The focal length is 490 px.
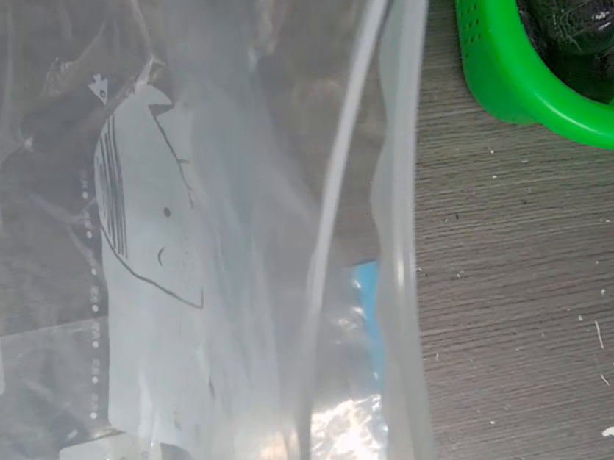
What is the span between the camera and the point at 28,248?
0.253 metres

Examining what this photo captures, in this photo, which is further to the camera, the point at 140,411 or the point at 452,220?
the point at 452,220

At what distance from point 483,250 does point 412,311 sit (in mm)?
58

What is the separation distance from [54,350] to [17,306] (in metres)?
0.029

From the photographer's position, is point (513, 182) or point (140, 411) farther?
point (513, 182)

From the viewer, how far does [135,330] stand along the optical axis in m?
0.256

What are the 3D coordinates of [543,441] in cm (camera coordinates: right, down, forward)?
(14.2, 12.0, 29.1)

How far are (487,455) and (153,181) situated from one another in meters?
0.242

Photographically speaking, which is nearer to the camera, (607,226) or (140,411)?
(140,411)

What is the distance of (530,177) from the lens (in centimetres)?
30.6

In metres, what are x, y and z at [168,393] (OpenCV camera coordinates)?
(-0.074, 0.082, 0.255)

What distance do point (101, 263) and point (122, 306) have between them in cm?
2.4

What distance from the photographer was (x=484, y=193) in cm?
30.0

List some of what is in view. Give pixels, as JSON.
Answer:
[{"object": "clear zip-top bag", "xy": [265, 152]}]

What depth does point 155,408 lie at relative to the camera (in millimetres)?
253

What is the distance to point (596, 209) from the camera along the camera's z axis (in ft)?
1.018

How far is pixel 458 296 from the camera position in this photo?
29.1 centimetres

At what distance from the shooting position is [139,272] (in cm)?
25.9
